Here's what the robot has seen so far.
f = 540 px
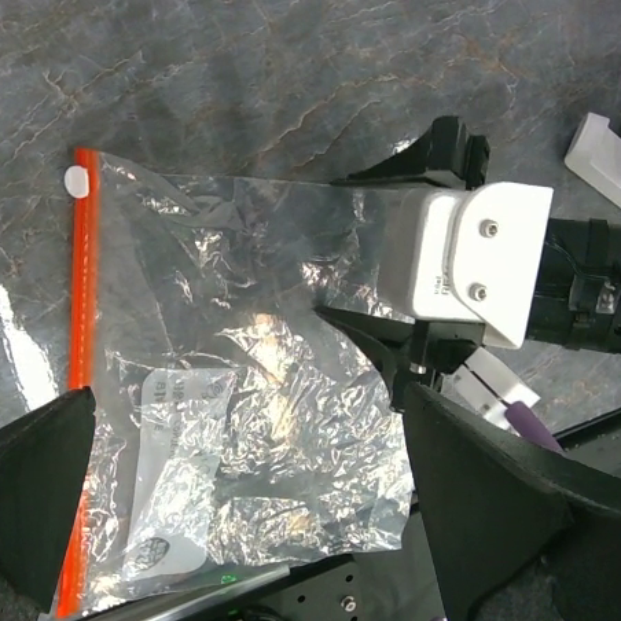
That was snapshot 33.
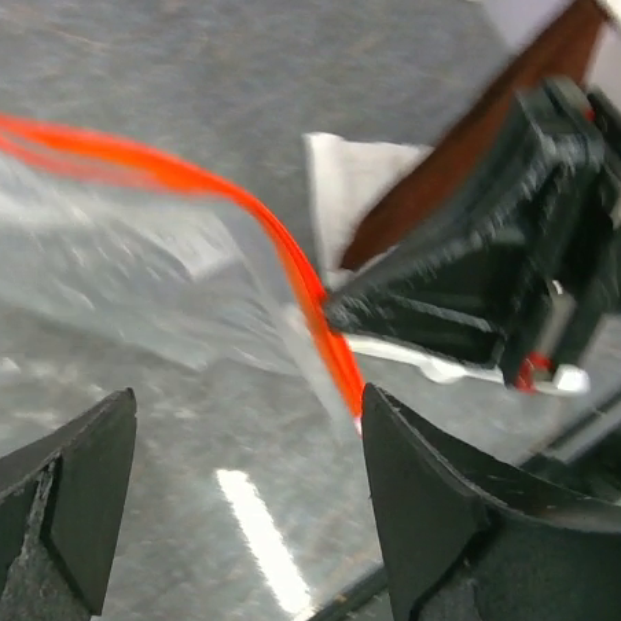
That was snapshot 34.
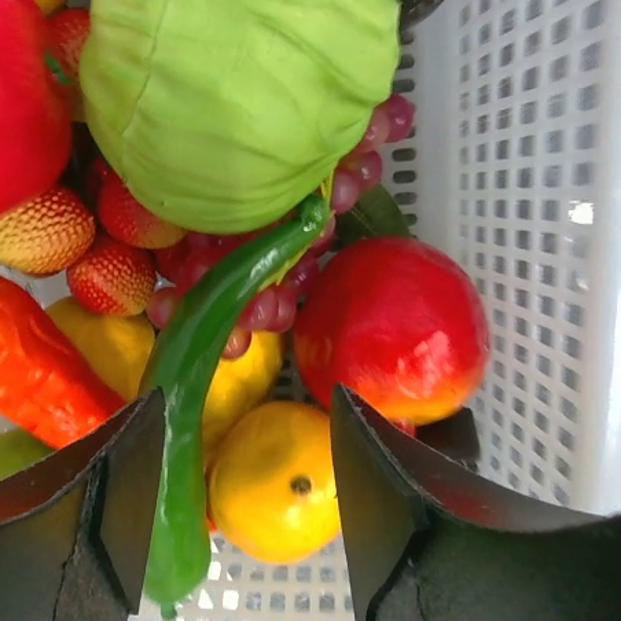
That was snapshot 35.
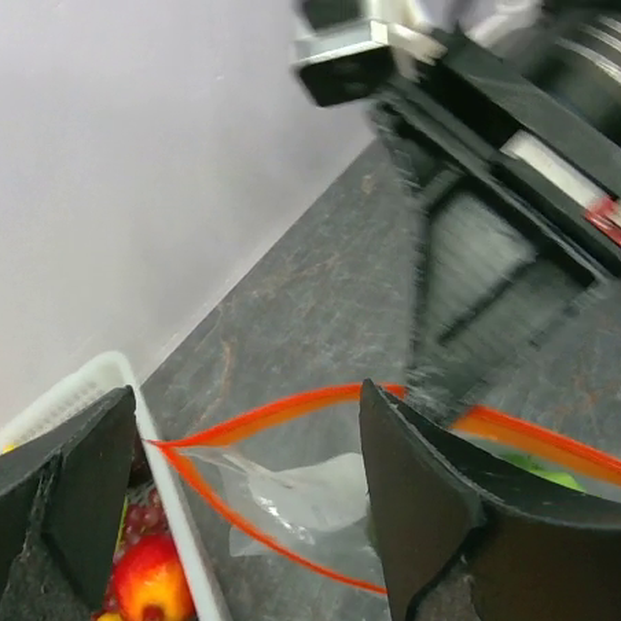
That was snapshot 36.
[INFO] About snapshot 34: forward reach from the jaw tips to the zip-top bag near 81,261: 28.6 cm
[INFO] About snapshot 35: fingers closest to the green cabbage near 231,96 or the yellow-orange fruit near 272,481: the yellow-orange fruit
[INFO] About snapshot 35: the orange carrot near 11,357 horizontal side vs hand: left
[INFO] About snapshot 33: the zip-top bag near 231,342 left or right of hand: left
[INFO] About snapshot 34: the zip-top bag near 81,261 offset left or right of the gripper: left by 15.5 cm
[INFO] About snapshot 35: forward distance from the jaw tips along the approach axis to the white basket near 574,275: 3.5 cm
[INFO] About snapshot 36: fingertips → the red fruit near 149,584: 32.2 cm
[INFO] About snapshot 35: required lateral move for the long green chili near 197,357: left
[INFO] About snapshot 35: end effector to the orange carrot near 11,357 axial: 2.8 cm
